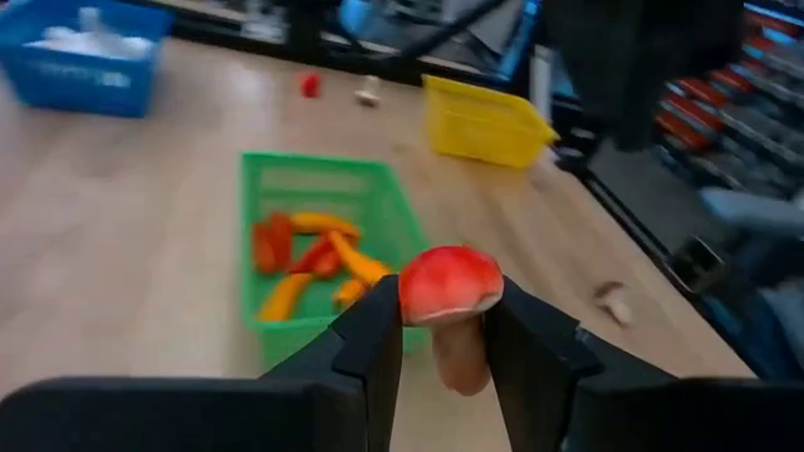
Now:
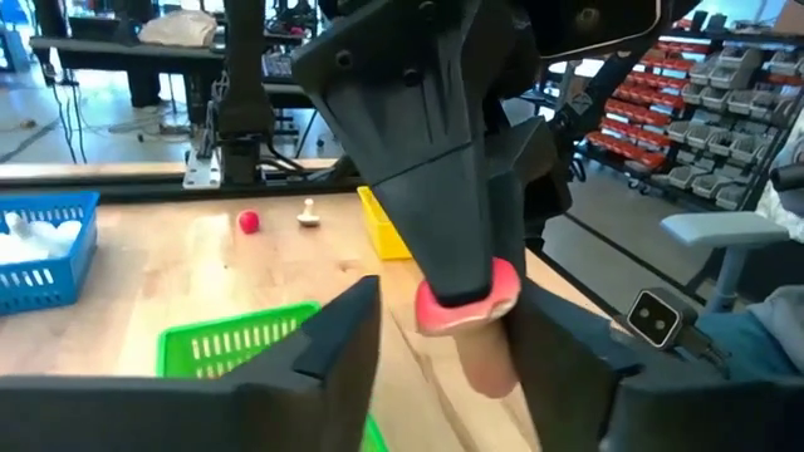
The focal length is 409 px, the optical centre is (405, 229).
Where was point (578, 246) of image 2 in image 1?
hidden
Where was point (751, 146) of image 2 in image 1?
[801, 148]
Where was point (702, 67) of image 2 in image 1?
[788, 50]
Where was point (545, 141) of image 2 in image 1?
moved
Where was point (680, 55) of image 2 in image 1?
[763, 32]
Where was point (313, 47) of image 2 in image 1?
moved
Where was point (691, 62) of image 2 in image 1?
[776, 42]
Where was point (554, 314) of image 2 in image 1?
on the gripper
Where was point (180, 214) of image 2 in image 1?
[240, 61]
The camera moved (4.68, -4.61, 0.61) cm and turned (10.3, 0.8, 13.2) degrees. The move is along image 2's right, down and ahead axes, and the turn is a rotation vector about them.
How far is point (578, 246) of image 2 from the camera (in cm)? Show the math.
Match in image 1: hidden, so can't triangulate
Depth ≈ 240.5 cm
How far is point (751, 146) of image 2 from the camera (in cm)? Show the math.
Match in image 1: (801, 148)
Lens distortion: small
With the camera's turn undone = (801, 148) rotated by (-10.3, -0.8, -13.2) degrees = (757, 140)
Parallax in x = 757 - 751 = 6 px, too small to triangulate
Depth ≈ 274.8 cm
